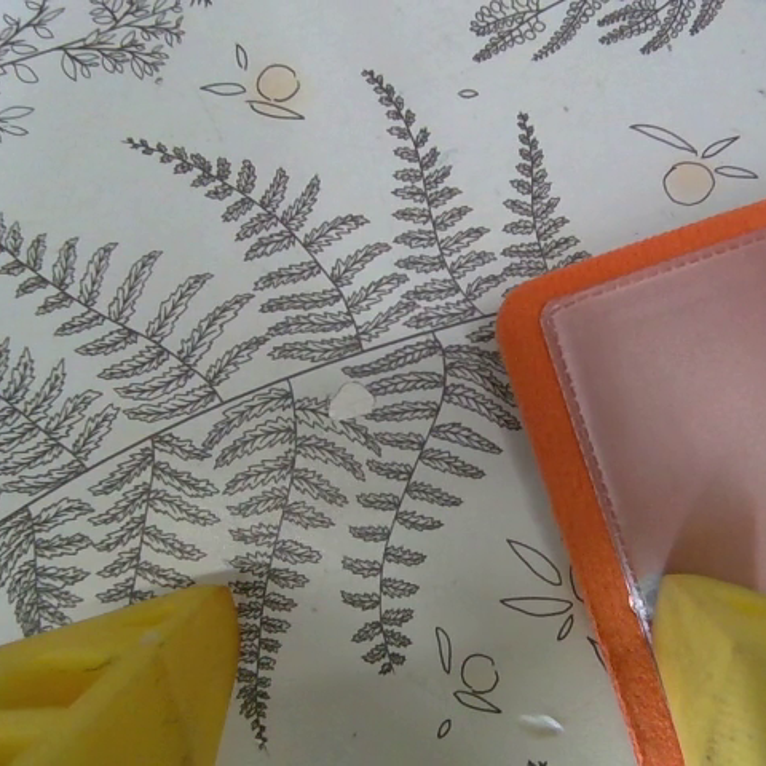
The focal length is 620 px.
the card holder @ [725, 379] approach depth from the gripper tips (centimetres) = 2
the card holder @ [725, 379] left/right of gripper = right
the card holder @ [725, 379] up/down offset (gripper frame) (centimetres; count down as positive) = -3
